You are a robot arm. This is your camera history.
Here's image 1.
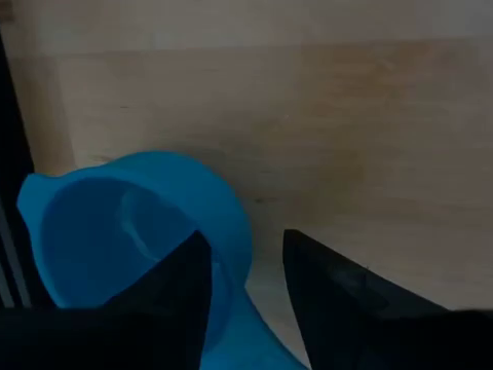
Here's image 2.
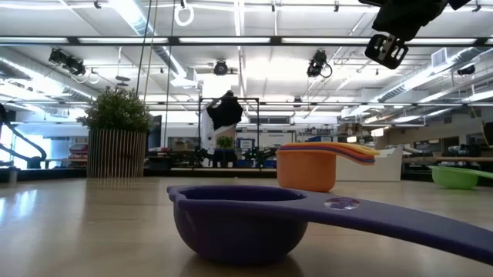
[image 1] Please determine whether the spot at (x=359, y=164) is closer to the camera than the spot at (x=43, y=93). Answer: yep
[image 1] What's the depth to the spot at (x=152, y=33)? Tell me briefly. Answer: 11.7 cm from the camera.
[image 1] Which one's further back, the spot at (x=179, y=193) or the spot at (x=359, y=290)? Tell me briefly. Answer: The spot at (x=179, y=193) lies farther out.
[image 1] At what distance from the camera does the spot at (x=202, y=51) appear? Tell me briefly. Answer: 11.5 cm, roughly.
